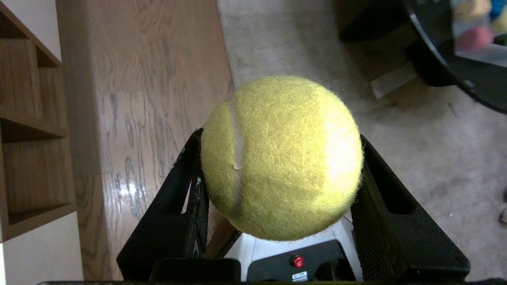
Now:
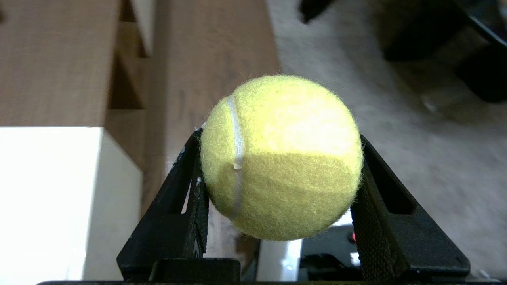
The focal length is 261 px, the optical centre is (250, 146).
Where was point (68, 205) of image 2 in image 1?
out of view
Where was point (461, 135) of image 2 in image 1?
[402, 121]
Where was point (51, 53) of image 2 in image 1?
out of view
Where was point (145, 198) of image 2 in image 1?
[87, 224]
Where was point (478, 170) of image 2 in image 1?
[411, 155]
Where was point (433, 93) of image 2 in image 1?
[382, 78]
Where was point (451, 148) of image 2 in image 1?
[392, 135]
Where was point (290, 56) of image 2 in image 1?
[238, 41]
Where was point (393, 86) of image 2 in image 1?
[346, 72]
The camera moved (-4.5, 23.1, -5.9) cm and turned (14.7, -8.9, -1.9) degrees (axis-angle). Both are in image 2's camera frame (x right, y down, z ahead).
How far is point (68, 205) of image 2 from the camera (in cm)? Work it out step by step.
In image 1: out of view, so can't triangulate
Estimated depth ≈ 36.4 cm
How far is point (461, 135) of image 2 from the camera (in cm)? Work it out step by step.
In image 1: (402, 121)
Lens distortion: small
Corrected for the turn = (402, 121) rotated by (-14.7, 8.9, 1.9) degrees = (464, 196)
Shift in y = 196 - 135 = 61 px
Pixels from centre = 196 - 146 = 50 px
Depth = (focal length · move down - pixels from centre · move ahead) / shift = (261 · 23.1 - 50 · (-5.9)) / 61 = (6029.1 - (-295)) / 61 = 6324.1 / 61 = 103.7 cm
